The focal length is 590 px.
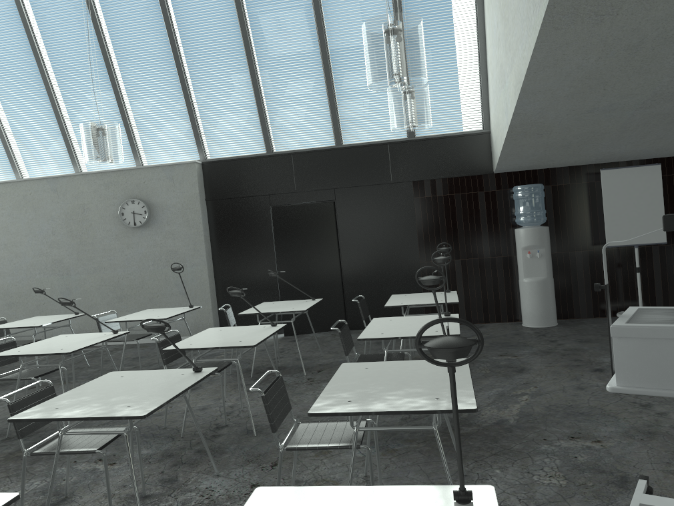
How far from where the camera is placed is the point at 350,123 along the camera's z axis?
8028 mm

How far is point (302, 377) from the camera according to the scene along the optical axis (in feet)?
19.0

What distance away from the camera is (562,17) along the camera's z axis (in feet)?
12.3

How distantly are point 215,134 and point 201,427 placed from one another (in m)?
4.90

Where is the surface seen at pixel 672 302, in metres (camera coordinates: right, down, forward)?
(4.24, 0.62, 7.49)

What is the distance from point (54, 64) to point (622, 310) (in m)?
8.32

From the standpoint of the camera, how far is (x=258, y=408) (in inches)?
193

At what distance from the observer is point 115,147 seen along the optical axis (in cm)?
562

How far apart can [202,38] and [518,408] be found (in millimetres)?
6165

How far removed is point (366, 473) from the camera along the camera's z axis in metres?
3.40

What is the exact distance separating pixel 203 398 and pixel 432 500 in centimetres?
403

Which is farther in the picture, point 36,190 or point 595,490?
point 36,190

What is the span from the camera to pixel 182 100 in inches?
323

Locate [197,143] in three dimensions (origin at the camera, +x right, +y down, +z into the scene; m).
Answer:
(-1.97, -1.54, 8.38)

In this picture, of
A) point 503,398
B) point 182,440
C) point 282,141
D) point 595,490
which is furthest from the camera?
point 282,141

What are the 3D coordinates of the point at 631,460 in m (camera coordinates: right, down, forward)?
(1.65, 1.16, 3.32)

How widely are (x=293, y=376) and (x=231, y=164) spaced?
3.69 m

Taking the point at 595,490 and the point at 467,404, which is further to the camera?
the point at 595,490

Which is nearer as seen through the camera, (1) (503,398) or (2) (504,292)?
(1) (503,398)

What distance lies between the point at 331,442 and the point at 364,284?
17.7 feet

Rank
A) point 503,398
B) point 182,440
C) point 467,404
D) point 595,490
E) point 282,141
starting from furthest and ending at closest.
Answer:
1. point 282,141
2. point 503,398
3. point 182,440
4. point 595,490
5. point 467,404

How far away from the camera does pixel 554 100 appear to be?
5196 mm

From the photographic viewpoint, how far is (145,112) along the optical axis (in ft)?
27.4
